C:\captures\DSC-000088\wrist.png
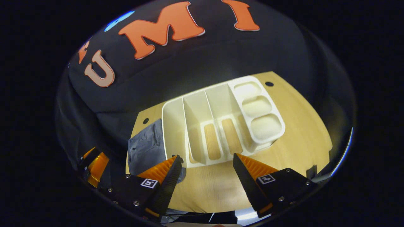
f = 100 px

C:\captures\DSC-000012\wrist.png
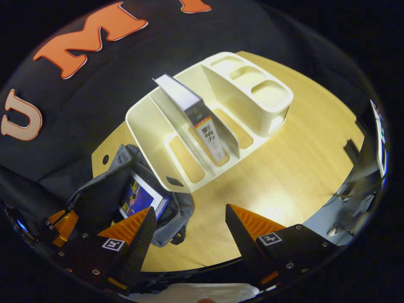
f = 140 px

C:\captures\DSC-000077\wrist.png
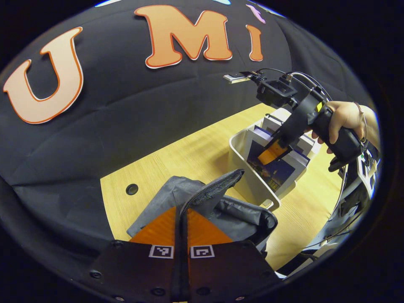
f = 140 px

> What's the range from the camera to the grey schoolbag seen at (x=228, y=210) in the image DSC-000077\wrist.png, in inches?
Roughly 14.1 inches from the viewpoint.
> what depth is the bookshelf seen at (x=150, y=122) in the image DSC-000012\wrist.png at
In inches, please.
It's 14.1 inches away.
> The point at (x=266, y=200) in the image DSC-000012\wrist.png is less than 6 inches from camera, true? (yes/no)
no
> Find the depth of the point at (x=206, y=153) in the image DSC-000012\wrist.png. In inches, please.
Looks like 15.4 inches.
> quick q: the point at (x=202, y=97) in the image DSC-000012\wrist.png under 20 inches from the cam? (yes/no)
yes
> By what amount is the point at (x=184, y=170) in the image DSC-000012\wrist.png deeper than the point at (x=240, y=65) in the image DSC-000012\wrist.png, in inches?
Approximately 5.1 inches.
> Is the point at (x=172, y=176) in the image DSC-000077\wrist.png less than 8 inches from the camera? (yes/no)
no
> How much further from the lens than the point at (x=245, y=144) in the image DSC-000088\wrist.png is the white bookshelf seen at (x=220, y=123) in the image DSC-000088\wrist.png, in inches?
It's 4.0 inches farther away.
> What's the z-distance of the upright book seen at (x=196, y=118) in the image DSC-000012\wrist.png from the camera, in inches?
The upright book seen at (x=196, y=118) in the image DSC-000012\wrist.png sits about 7.3 inches away.
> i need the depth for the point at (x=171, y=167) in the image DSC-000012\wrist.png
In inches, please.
14.7 inches, roughly.
